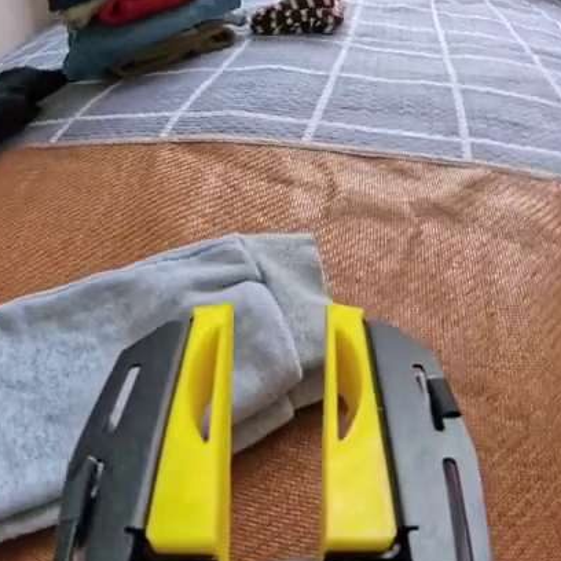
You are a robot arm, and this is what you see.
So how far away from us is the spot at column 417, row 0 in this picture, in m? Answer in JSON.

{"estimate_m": 1.173}

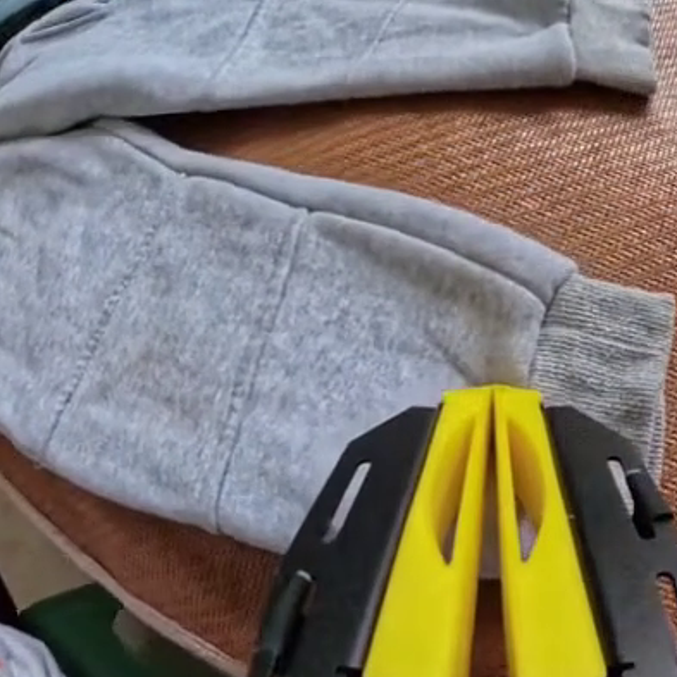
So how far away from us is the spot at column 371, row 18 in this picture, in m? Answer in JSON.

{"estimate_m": 0.375}

